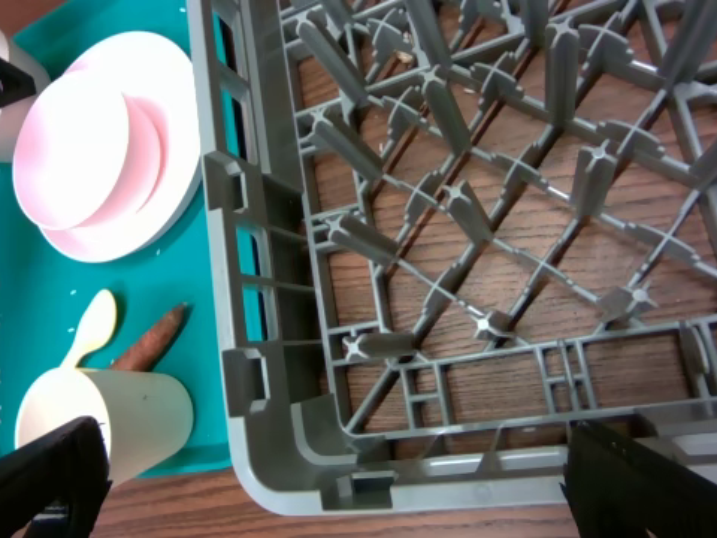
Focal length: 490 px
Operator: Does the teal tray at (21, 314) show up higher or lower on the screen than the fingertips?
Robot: higher
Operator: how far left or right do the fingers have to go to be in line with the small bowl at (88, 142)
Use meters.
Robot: 0.177 m to the left
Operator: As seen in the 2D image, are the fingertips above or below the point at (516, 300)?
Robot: below
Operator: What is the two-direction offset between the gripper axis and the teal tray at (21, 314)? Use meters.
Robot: 0.279 m to the left, then 0.144 m down
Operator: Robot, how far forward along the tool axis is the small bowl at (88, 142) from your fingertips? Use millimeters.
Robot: about 276 mm
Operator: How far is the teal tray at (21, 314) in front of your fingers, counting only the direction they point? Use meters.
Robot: about 0.295 m
